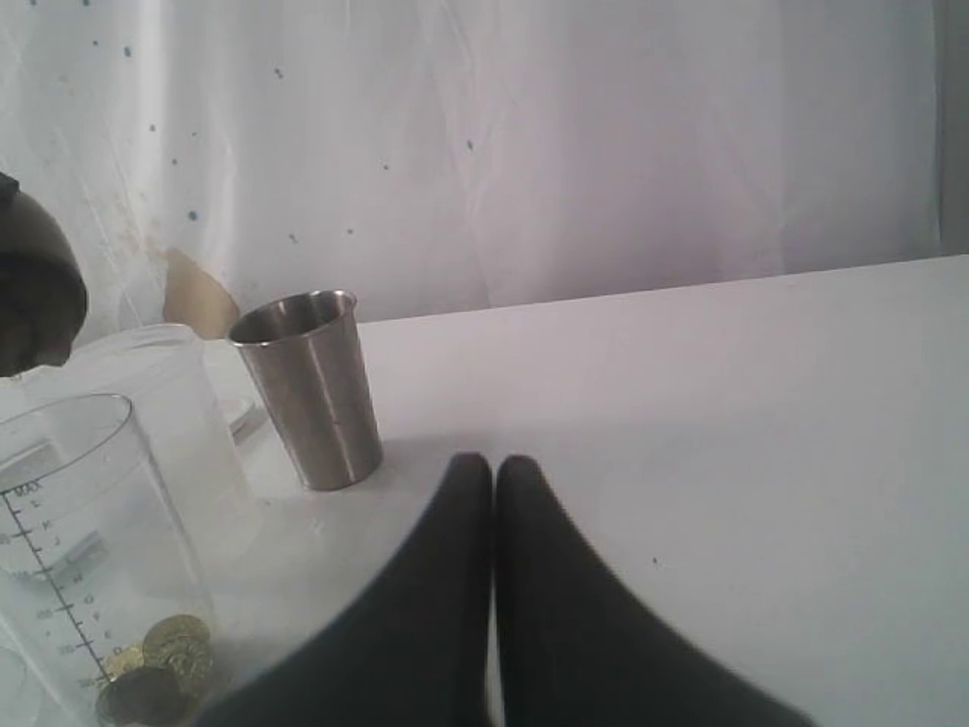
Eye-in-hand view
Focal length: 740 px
1. Of the two upright gridlines in a rule-of-thirds overlay, which one, left or right, is closer to the measuring cup at (67, 532)?
left
2. Suppose a robot drags the frosted plastic cup at (174, 417) a little to the left. Relative to the image, is that toward the centre or away from the centre?
away from the centre
3. Suppose a haze effect is added that grows stronger toward the top of the picture; which of the frosted plastic cup at (174, 417) or the measuring cup at (67, 532) looks hazier?
the frosted plastic cup
